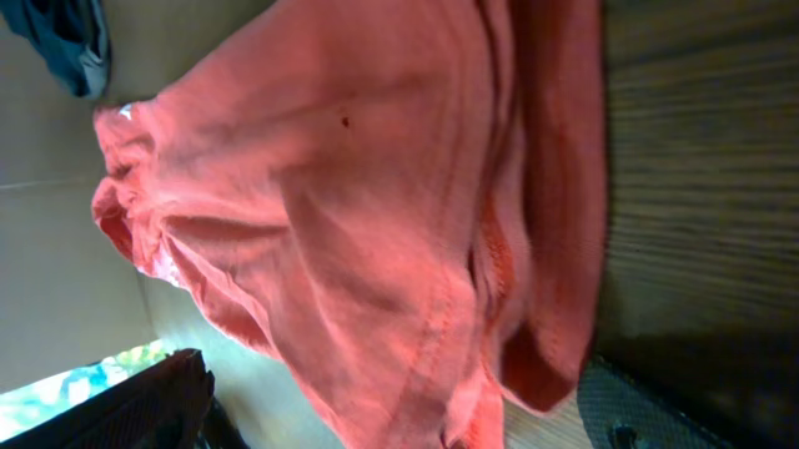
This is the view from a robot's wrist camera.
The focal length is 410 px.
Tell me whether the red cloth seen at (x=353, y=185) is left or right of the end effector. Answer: Left
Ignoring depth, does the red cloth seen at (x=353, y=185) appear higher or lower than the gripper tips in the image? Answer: Higher
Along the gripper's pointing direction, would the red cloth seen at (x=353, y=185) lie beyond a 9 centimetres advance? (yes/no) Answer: No
